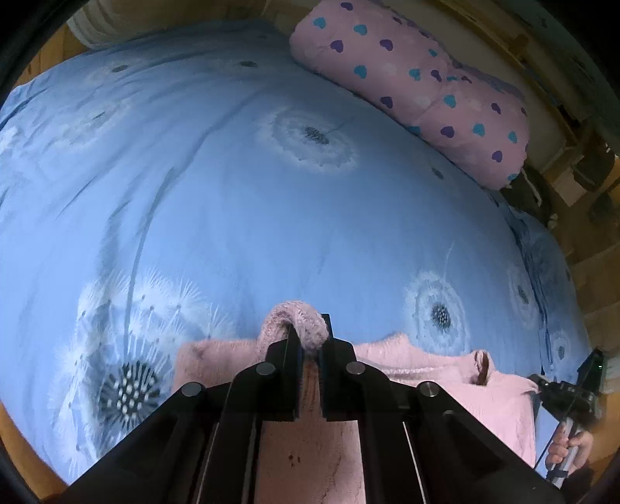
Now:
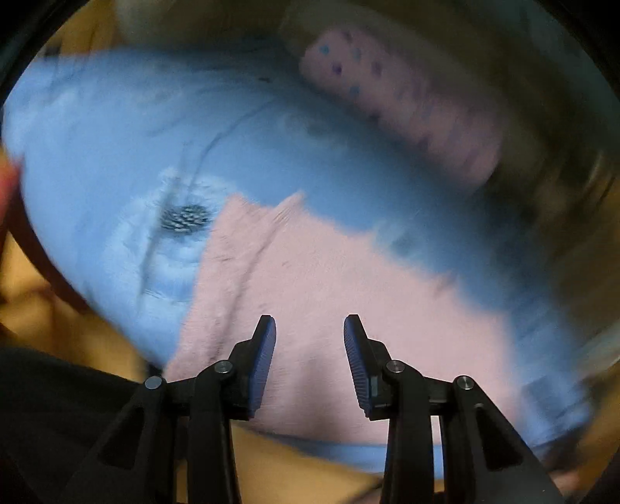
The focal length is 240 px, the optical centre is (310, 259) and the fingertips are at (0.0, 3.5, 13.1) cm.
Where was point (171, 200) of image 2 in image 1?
[104, 354]
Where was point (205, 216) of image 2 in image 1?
[155, 387]
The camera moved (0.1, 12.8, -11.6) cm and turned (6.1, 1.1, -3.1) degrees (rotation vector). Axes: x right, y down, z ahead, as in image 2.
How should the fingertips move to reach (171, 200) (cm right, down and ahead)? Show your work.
Same point in image 1: (104, 354)
Lens distortion: too large to triangulate
Estimated depth ≈ 21.0 cm
Right of the camera ≈ -14.2 cm
Down from the camera ≈ -6.1 cm
From the fingertips = (right, down, depth) - fingertips = (-14.2, -6.1, 21.0) - (0.0, 3.5, 13.1) = (-14.2, -9.6, 7.9) cm
Between the fingers? no
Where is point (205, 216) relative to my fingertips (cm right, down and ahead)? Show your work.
Same point in image 1: (155, 387)
Lens distortion: too large to triangulate
Estimated depth ≈ 22.2 cm
Right of the camera ≈ -10.6 cm
Down from the camera ≈ -4.4 cm
From the fingertips = (right, down, depth) - fingertips = (-10.6, -4.4, 22.2) - (0.0, 3.5, 13.1) = (-10.6, -7.9, 9.1) cm
Between the fingers? no
